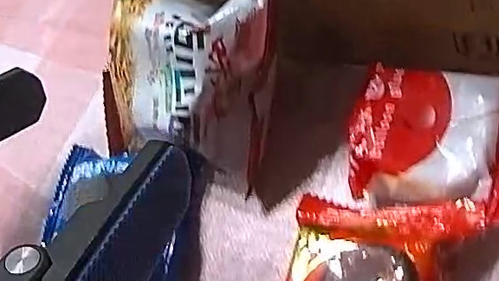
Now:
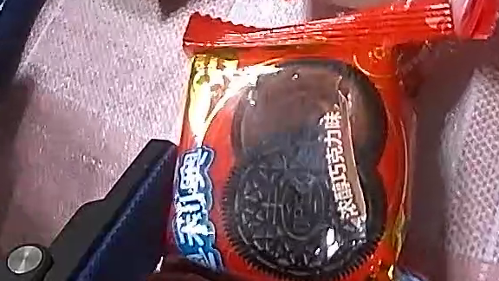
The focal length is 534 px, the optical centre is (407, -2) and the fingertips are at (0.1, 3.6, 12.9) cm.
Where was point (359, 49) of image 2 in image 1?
[409, 239]
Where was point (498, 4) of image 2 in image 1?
out of view
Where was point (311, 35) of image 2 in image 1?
[377, 220]
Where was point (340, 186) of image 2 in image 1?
out of view
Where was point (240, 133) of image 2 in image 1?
out of view
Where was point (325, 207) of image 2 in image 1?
out of view
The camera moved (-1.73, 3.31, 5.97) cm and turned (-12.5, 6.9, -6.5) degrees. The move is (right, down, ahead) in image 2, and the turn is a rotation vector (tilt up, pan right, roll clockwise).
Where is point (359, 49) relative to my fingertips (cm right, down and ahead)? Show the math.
In image 1: (409, 239)
Lens distortion: too large to triangulate
Estimated depth ≈ 13.0 cm
Right of the camera = (x - centre x) · depth / focal length = (359 - 407) · 13.0 / 534 = -1.2 cm
Down from the camera = (y - centre y) · depth / focal length = (49 - (-2)) · 13.0 / 534 = 1.2 cm
Offset = (right, down, depth) - fingertips = (-1.2, 1.2, 13.0) - (0.1, 3.6, 12.9) = (-1.3, -2.4, 0.1) cm
Between the fingers? no
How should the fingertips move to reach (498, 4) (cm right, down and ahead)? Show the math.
In image 1: out of view, so can't triangulate
Estimated depth ≈ 15.5 cm
Right of the camera = (x - centre x) · depth / focal length = (498 - 407) · 15.5 / 534 = 2.6 cm
Down from the camera = (y - centre y) · depth / focal length = (4 - (-2)) · 15.5 / 534 = 0.2 cm
Offset = (right, down, depth) - fingertips = (2.6, 0.2, 15.5) - (0.1, 3.6, 12.9) = (2.5, -3.4, 2.6) cm
Between the fingers? no
